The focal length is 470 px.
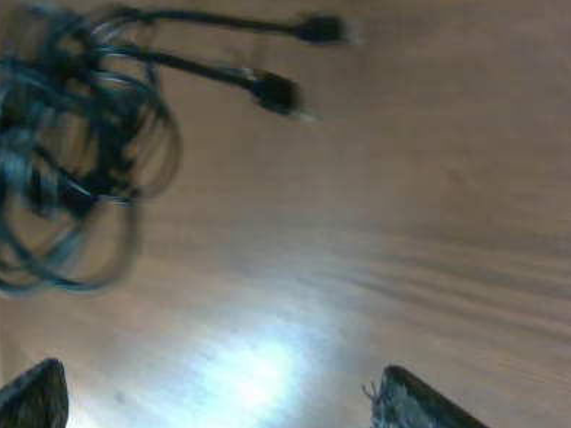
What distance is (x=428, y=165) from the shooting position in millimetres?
271

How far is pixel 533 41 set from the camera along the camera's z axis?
233mm

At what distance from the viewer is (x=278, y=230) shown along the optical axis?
1.135 feet

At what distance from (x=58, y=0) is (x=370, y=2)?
425mm

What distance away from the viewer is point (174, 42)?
40.0cm

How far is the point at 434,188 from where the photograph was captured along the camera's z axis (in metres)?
0.270

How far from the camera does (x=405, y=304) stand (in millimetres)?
289

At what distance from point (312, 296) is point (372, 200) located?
0.271ft

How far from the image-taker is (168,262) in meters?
0.442

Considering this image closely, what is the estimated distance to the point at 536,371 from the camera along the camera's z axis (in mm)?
248

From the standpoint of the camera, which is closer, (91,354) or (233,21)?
(233,21)

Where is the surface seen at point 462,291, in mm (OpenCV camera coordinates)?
(94, 42, 267)

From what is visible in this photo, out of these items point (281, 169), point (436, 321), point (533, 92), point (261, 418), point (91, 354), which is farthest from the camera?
point (91, 354)

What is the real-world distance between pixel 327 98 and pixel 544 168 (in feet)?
0.425

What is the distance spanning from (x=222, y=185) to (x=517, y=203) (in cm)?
21.4

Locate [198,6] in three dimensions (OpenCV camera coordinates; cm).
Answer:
(-7.1, -16.8, 37.6)

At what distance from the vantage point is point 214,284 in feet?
1.312

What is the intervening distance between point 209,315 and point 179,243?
0.070 m

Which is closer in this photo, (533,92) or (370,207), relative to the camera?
(533,92)

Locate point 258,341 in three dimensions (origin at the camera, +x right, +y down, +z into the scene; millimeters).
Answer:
(-22, 100, 373)

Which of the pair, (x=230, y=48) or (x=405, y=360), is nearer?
(x=405, y=360)

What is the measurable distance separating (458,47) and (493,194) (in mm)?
77

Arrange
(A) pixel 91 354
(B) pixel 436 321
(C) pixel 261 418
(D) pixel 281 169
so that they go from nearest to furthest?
(B) pixel 436 321 → (D) pixel 281 169 → (C) pixel 261 418 → (A) pixel 91 354
